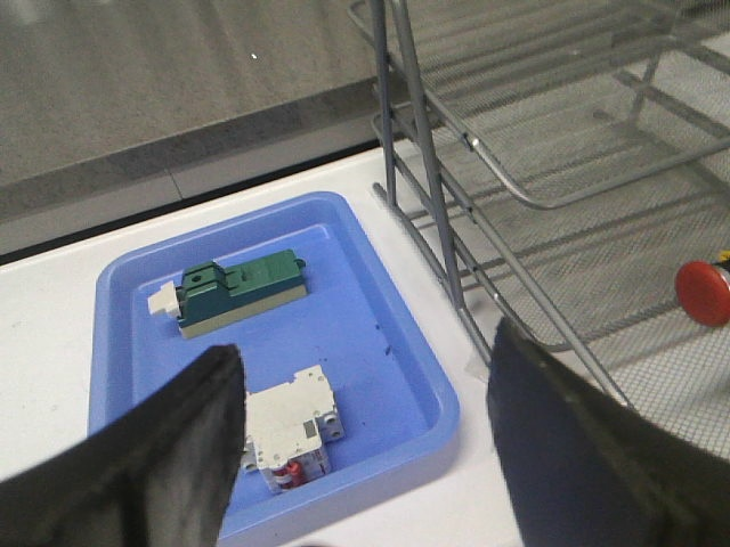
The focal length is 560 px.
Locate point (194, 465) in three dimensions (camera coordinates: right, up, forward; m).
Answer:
(-0.027, -0.034, 0.088)

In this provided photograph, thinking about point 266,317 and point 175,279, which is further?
point 175,279

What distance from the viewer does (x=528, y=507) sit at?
99 mm

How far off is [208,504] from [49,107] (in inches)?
30.98

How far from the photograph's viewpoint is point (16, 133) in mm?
695

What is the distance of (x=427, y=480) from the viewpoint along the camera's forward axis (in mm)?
377

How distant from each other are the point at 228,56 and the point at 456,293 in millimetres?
507

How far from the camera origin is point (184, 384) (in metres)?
0.094

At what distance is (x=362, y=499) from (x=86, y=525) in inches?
13.17

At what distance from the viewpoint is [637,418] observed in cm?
8.2

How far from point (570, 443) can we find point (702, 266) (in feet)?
0.923

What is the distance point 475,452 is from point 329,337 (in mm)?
158

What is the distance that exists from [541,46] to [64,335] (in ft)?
1.733

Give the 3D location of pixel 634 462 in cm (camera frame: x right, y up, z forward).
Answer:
(3.3, -2.6, 7.0)

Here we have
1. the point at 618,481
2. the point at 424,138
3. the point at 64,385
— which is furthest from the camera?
the point at 64,385

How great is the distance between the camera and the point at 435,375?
408mm

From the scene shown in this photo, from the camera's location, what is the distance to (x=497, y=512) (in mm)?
359

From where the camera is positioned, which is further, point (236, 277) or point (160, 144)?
point (160, 144)

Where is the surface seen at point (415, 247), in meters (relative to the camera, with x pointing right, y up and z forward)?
(0.050, 0.000, 0.567)

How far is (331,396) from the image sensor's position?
398mm

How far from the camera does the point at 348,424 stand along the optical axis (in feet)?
1.378

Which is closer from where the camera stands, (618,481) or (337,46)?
(618,481)

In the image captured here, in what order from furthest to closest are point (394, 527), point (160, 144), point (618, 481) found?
point (160, 144), point (394, 527), point (618, 481)
